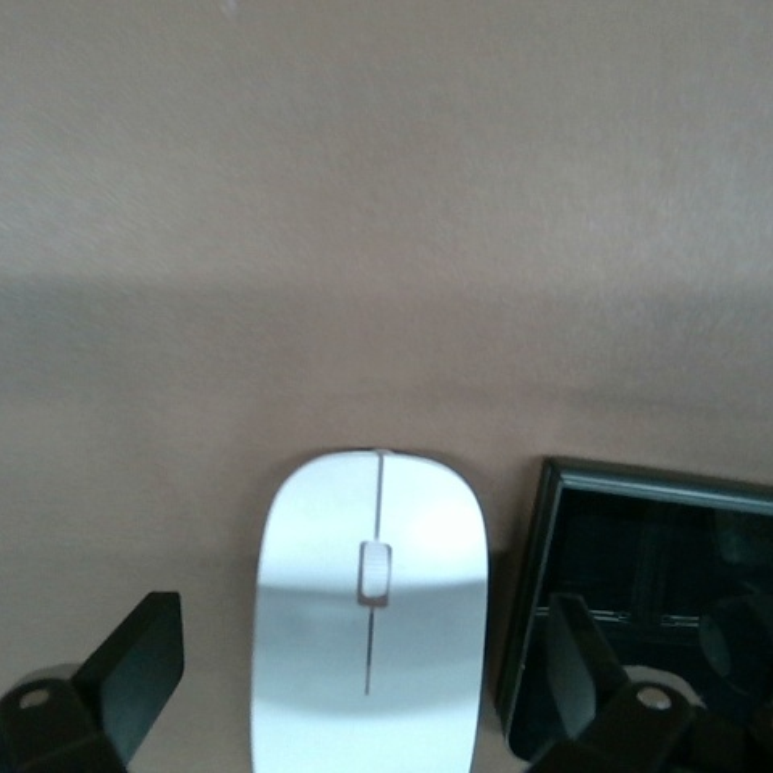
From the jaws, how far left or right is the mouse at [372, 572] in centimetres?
0.3 cm to the right
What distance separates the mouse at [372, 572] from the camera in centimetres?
15.0 cm
